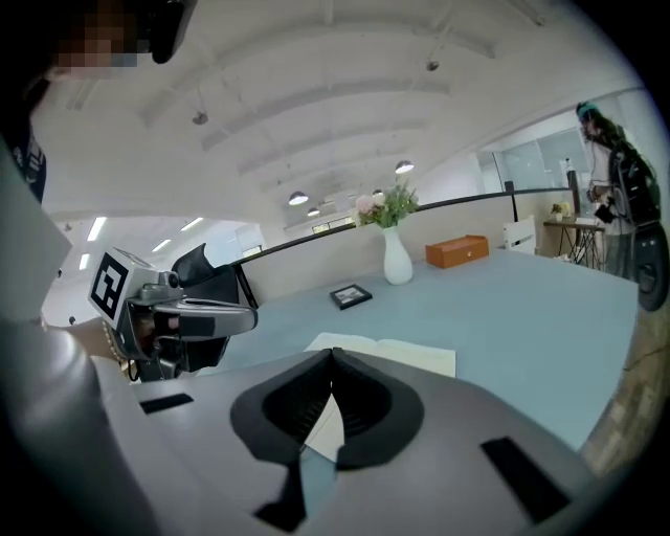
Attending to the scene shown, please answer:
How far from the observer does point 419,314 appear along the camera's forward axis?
0.345 m

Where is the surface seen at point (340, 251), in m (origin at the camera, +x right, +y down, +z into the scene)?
(0.030, -0.093, 0.749)

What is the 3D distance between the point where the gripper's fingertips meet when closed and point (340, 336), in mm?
271

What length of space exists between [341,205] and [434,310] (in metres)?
5.945

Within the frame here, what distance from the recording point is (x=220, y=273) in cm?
65.8

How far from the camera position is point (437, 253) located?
0.572 m

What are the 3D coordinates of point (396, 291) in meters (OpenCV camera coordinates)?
(0.203, 0.067, 0.499)

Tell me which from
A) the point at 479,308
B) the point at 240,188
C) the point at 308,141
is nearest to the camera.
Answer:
the point at 479,308

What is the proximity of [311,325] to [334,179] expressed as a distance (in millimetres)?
5552

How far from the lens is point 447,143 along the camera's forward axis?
9.133 ft

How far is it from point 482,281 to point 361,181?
6.276 m

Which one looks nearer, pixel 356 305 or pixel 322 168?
pixel 356 305

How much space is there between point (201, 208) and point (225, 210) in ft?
2.343

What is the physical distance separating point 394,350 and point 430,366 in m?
0.071

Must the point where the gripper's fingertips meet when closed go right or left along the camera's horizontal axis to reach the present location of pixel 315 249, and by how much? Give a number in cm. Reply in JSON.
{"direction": "left", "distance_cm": 8.3}

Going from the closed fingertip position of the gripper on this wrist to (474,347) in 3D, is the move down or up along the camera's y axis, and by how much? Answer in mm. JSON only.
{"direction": "down", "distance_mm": 75}

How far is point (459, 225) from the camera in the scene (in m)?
0.709

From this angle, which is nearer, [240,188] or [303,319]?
[303,319]

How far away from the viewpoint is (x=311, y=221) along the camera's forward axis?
5.851m

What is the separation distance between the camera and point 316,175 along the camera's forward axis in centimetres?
445.7

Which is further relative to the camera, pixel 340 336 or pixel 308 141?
pixel 308 141

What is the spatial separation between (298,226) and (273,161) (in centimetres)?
263.0

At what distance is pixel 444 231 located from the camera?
716 mm

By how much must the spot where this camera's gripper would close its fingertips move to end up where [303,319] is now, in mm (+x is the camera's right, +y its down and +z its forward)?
(-95, 104, 387)

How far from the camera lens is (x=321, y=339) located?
0.365 meters

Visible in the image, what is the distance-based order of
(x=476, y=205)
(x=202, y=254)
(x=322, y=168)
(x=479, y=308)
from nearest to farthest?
(x=479, y=308), (x=202, y=254), (x=476, y=205), (x=322, y=168)

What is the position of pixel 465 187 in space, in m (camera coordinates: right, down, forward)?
(3.252, -2.076, 2.995)
